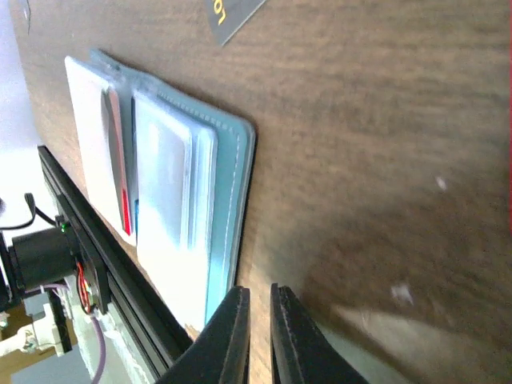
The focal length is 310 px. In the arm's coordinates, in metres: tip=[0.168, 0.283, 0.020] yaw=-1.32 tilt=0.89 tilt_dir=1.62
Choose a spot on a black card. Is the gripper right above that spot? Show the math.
Black card: pixel (228, 15)
Going straight down, the gripper lands at: (280, 293)
Gap right in the image ~ -0.021 m
Gap up in the image ~ 0.084 m
Image right, in the arm's axes = (cos(yaw), sin(yaw)) = (cos(-1.32), sin(-1.32)) = (0.248, -0.969)
Image up, in the arm's axes = (-sin(yaw), cos(yaw)) = (0.969, 0.248)
Move = gap right * image right + gap up * image up = -0.021 * (0.248, -0.969) + 0.084 * (0.969, 0.248) = (0.076, 0.041) m
New position = tip + move = (0.168, 0.283) + (0.076, 0.041) = (0.244, 0.324) m
Distance to move = sqrt(0.076**2 + 0.041**2) = 0.086 m
Lined up (within 0.02 m)? 0.086 >= 0.02, so no
